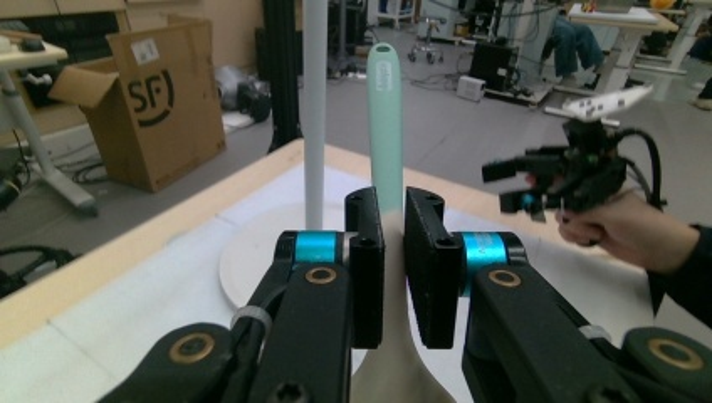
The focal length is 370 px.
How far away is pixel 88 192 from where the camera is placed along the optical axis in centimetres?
163.7

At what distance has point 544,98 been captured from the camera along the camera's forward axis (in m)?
3.064

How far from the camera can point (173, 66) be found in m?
1.575

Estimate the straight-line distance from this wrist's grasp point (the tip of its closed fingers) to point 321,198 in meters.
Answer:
0.259

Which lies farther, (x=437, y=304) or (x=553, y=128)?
(x=553, y=128)

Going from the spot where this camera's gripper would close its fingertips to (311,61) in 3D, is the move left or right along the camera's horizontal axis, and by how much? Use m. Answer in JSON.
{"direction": "left", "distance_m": 0.045}

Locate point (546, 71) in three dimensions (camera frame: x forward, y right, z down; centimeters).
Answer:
(333.0, 174.9, -119.8)

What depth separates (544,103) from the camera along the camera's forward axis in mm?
2982

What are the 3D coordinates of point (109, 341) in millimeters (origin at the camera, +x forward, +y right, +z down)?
(325, -221, 126)

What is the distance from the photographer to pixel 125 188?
5.508 feet

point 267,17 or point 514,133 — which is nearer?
point 267,17

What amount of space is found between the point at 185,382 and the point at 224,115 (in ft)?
8.349

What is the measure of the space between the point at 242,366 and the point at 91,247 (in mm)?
1603

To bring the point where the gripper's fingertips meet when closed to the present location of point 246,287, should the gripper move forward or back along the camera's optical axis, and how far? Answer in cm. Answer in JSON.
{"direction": "forward", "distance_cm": 25.7}

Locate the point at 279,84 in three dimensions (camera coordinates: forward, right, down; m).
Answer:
(1.336, -0.281, -0.429)

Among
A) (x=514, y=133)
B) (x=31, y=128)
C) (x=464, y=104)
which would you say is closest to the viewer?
(x=31, y=128)

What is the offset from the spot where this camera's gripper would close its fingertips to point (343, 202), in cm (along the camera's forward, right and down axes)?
(41.4, -2.8, -0.6)

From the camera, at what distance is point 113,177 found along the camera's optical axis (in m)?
1.714

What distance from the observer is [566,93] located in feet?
10.680

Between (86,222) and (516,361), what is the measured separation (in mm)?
1787

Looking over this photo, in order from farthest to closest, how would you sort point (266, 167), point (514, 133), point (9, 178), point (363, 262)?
point (514, 133) > point (9, 178) > point (266, 167) > point (363, 262)

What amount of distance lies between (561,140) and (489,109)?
2.005 ft

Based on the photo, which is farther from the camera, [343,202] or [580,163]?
[343,202]

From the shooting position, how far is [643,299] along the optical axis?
39.8cm

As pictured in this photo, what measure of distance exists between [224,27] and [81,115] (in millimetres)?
1272

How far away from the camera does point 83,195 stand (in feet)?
4.887

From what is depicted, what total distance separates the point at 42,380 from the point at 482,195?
1.851ft
